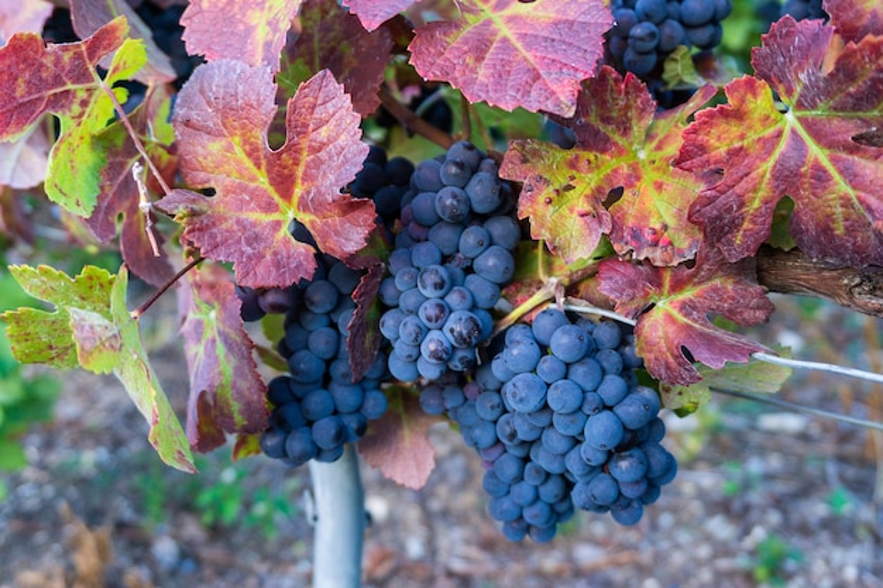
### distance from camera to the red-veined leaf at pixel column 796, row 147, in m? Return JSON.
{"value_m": 0.546}

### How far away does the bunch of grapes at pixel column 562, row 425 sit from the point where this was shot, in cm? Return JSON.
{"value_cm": 59.7}

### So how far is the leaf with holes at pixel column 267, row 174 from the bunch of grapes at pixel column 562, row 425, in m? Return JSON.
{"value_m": 0.191}

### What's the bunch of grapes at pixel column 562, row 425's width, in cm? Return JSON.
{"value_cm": 10.8}

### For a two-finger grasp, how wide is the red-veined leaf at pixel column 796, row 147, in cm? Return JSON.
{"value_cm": 10.8}

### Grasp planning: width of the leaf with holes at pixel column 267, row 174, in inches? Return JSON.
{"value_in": 4.4}

